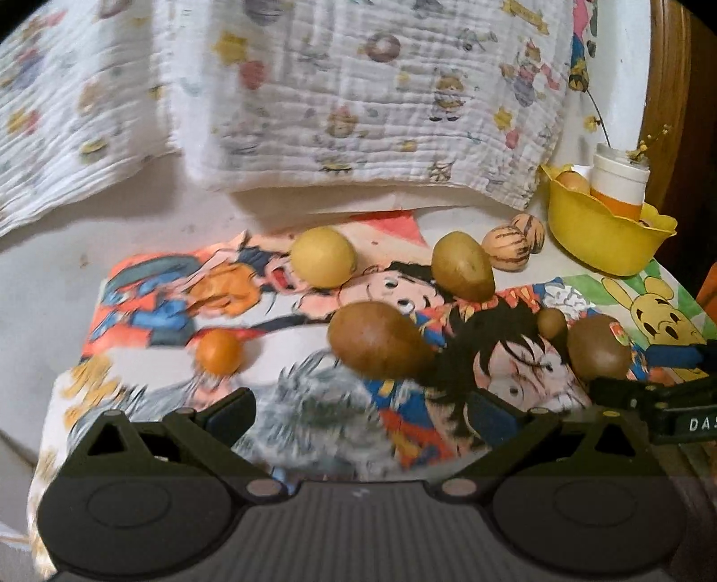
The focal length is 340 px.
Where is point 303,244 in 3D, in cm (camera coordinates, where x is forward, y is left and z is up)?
(28.8, 5.2, 5.8)

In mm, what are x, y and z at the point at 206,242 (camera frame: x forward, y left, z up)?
(344, 178, 77)

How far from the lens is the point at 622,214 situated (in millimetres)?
313

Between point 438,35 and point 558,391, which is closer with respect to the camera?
point 558,391

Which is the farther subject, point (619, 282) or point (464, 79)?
point (619, 282)

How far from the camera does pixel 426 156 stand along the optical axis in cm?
33.4

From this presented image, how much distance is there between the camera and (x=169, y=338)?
0.797 ft

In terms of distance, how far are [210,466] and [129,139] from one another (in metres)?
0.304

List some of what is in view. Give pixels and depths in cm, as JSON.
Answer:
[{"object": "brown pear-shaped fruit", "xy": [379, 342], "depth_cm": 20.7}]

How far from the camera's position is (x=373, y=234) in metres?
0.385

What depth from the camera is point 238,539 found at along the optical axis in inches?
1.66

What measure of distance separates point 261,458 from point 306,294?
0.165 metres

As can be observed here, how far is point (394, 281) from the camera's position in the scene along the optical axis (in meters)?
0.328

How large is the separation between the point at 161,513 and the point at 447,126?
1.272ft

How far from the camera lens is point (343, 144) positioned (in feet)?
0.980

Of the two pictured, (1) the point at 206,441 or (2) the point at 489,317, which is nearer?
(1) the point at 206,441

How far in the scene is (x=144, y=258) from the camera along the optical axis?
316 millimetres

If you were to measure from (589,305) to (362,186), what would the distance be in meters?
0.282
